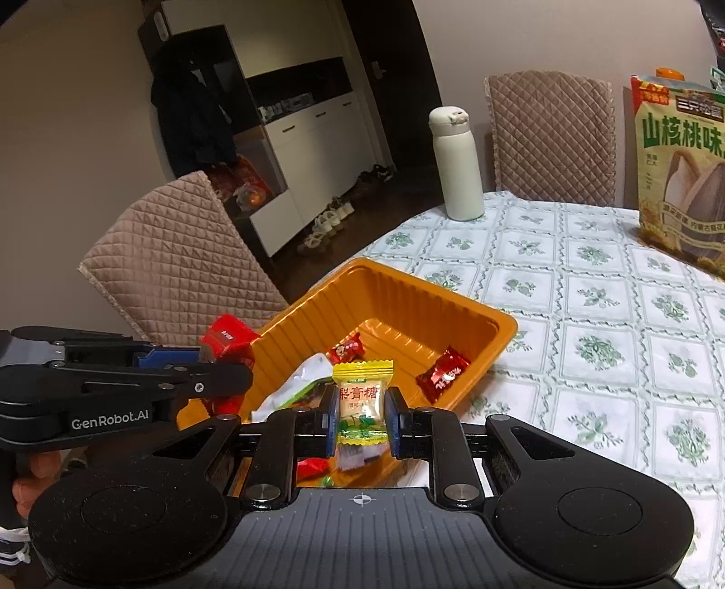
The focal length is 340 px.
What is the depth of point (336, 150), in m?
2.49
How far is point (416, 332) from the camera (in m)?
0.35
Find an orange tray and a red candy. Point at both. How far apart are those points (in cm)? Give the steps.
Orange tray: pixel (406, 320), depth ≈ 36.0 cm
Red candy: pixel (447, 369), depth ≈ 30.3 cm
Offset across the image ≈ 5.4 cm
Depth offset = 36.0 - 30.3 = 5.7 cm
Total distance = sqrt(offset across the image^2 + depth offset^2) = sqrt(5.4^2 + 5.7^2) = 7.9 cm
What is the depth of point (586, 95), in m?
0.70
